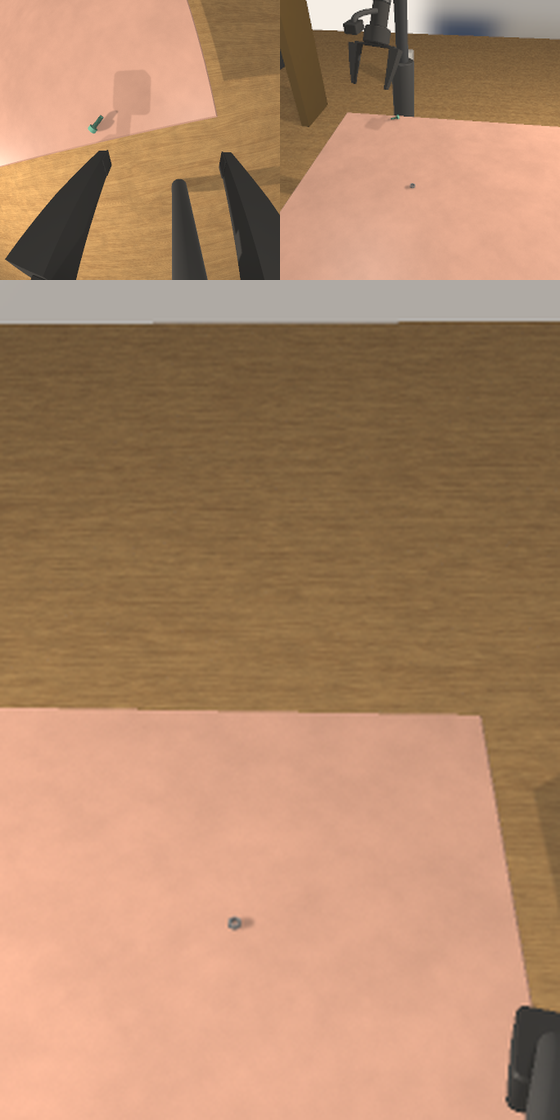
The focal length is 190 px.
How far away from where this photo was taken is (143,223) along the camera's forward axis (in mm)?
1168

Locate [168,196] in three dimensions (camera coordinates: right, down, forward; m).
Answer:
(0.167, 0.345, 1.120)

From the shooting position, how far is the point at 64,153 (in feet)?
3.957

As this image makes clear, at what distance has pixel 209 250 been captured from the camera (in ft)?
3.672

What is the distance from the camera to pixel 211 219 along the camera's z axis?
1.091 metres

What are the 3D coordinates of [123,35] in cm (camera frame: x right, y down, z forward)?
(-2.5, -13.3, 21.8)

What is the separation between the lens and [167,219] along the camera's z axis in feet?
3.737

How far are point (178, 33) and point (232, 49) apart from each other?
3.272ft

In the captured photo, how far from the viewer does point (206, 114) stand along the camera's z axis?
0.212 m

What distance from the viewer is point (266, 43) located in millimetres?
910

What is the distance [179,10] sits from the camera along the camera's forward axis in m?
0.202

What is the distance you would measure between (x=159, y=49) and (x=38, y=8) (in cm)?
22.7

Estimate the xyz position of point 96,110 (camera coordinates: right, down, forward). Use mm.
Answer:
(-56, -36, 233)

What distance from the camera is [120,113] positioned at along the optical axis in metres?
0.228
